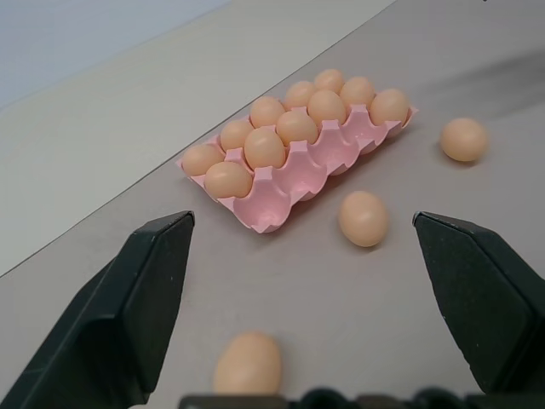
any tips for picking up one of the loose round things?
grip gently, it may crack

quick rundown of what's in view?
A pink egg tray holding some brown eggs, three loose eggs on a grey surface, and two dark gripper fingers.

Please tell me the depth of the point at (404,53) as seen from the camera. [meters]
I'd say 0.500 m.

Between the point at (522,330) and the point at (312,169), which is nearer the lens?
I'd say the point at (522,330).

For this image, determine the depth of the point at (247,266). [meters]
It's roughly 0.272 m from the lens.

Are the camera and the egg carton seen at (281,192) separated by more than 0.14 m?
yes

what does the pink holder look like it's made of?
looks like moulded plastic

